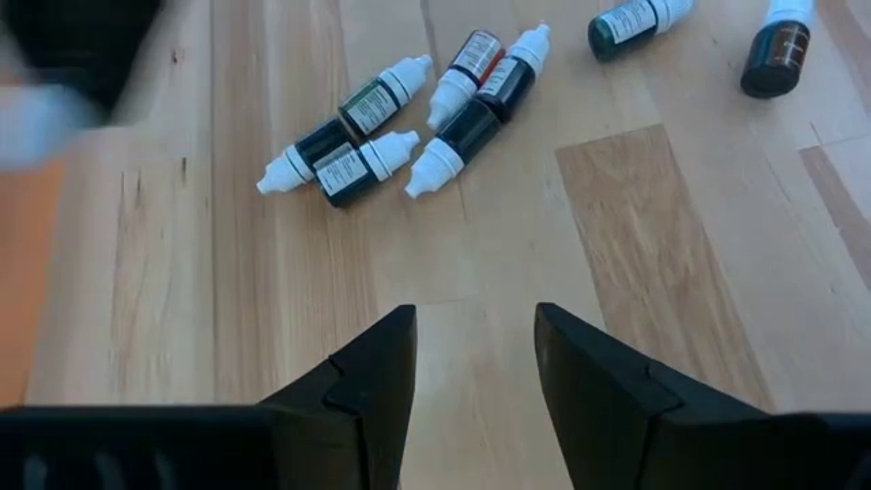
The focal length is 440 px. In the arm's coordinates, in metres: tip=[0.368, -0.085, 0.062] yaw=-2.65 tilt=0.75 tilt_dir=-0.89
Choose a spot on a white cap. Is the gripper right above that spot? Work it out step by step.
White cap: at (437, 168)
Spot straight below the gripper: (495, 362)
Offset right in the picture ≈ -0.020 m
Offset up in the picture ≈ 0.078 m
Picture right, in the arm's axes = (cos(yaw), sin(yaw)) = (cos(-2.65), sin(-2.65)) = (-0.882, -0.472)
Picture up, in the arm's axes = (-sin(yaw), cos(yaw)) = (0.472, -0.882)
Move = offset right * picture right + offset up * picture up = -0.020 * (-0.882, -0.472) + 0.078 * (0.472, -0.882) = (0.054, -0.059) m
New position = tip + move = (0.368, -0.085) + (0.054, -0.059) = (0.422, -0.144) m
Length of the move = sqrt(0.054^2 + (-0.059)^2) = 0.080 m
Lined up (within 0.02 m)? 0.080 >= 0.02, so no
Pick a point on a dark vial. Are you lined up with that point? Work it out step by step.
Dark vial: at (781, 41)
Spot straight below the gripper: (495, 362)
Offset right in the picture ≈ 0.117 m
Offset up in the picture ≈ 0.115 m
Picture right, in the arm's axes = (cos(yaw), sin(yaw)) = (cos(-2.65), sin(-2.65)) = (-0.882, -0.472)
Picture up, in the arm's axes = (-sin(yaw), cos(yaw)) = (0.472, -0.882)
Move = offset right * picture right + offset up * picture up = 0.117 * (-0.882, -0.472) + 0.115 * (0.472, -0.882) = (-0.049, -0.157) m
New position = tip + move = (0.368, -0.085) + (-0.049, -0.157) = (0.319, -0.242) m
Length of the move = sqrt((-0.049)^2 + (-0.157)^2) = 0.164 m
Lined up (within 0.02 m)? 0.164 >= 0.02, so no
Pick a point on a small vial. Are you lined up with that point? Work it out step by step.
Small vial: at (482, 52)
Spot straight below the gripper: (495, 362)
Offset right in the picture ≈ 0.002 m
Offset up in the picture ≈ 0.129 m
Picture right, in the arm's axes = (cos(yaw), sin(yaw)) = (cos(-2.65), sin(-2.65)) = (-0.882, -0.472)
Picture up, in the arm's axes = (-sin(yaw), cos(yaw)) = (0.472, -0.882)
Move = offset right * picture right + offset up * picture up = 0.002 * (-0.882, -0.472) + 0.129 * (0.472, -0.882) = (0.059, -0.115) m
New position = tip + move = (0.368, -0.085) + (0.059, -0.115) = (0.427, -0.200) m
Length of the move = sqrt(0.059^2 + (-0.115)^2) = 0.129 m
Lined up (within 0.02 m)? 0.129 >= 0.02, so no
